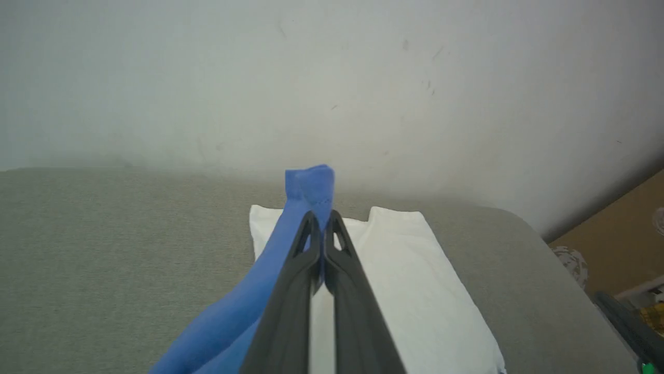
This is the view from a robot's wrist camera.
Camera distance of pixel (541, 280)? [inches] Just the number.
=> 16.6
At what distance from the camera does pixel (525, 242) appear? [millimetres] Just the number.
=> 489
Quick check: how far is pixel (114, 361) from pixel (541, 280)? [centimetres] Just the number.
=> 59.0
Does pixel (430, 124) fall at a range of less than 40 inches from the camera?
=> yes
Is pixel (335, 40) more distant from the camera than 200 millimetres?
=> yes
